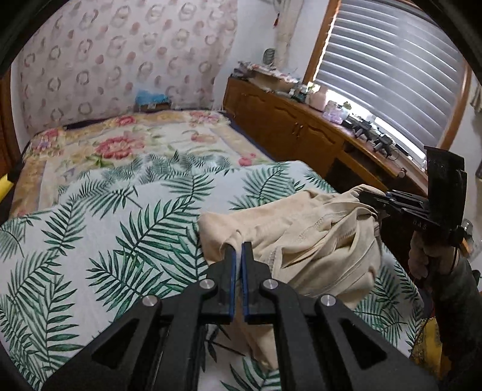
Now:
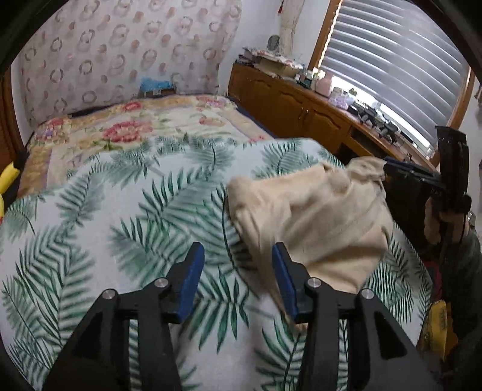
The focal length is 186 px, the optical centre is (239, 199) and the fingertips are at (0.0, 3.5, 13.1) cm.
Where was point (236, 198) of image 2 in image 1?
[208, 235]
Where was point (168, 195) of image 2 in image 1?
[144, 229]
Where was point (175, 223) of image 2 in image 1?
[149, 257]
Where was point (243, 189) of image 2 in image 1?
[215, 225]
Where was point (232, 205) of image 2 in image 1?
[204, 242]
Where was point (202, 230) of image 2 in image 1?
[175, 267]
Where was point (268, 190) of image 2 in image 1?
[246, 222]
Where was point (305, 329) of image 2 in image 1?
[273, 367]
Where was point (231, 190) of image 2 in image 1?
[203, 226]
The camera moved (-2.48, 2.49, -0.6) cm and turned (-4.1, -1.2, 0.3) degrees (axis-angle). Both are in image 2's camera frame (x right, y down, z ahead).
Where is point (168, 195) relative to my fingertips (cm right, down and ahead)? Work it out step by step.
Same point in image 1: (144, 229)
Lens distortion: too large to triangulate
Estimated depth: about 20.8 cm
Right of the camera: about -8.3 cm
Down from the camera: about -0.5 cm
From the fingertips = (right, down, depth) - fingertips = (-8.3, -0.5, 20.8) - (0.0, 3.5, 13.1) = (-8.3, -4.0, 7.7) cm
Between the fingers? no
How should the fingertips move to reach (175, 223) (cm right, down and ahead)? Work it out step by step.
Same point in image 1: (149, 257)
Lens distortion: too large to triangulate
Estimated depth: about 18.7 cm
Right of the camera: about -6.8 cm
Down from the camera: about 2.5 cm
From the fingertips = (right, down, depth) - fingertips = (-6.8, 2.5, 18.7) - (0.0, 3.5, 13.1) = (-6.8, -1.0, 5.6) cm
Between the fingers? no
